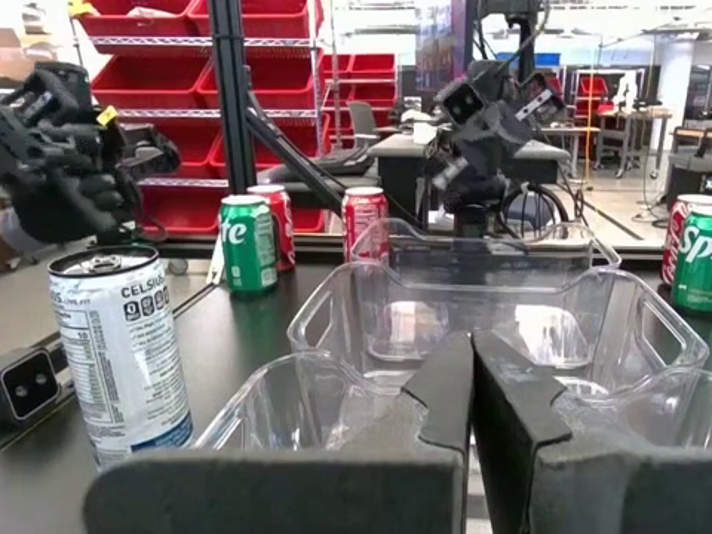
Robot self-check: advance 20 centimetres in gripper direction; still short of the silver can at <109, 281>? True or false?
False
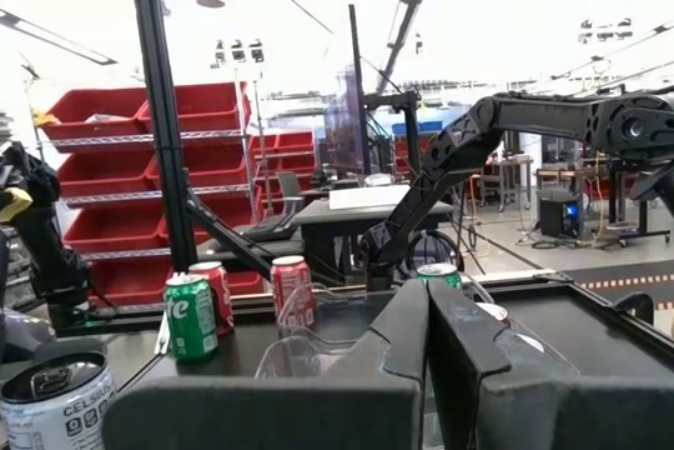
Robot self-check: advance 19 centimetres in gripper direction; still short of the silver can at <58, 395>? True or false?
False
